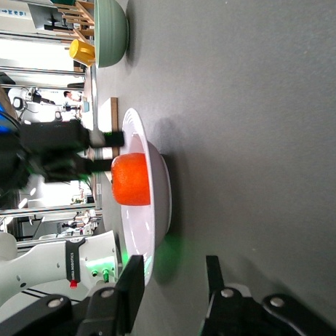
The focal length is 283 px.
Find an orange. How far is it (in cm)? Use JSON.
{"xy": [131, 179], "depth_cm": 31.2}
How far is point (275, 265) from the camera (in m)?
0.148
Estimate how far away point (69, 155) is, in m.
0.355
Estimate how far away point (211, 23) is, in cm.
20.6
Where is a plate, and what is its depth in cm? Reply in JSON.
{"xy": [158, 189], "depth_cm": 26.4}
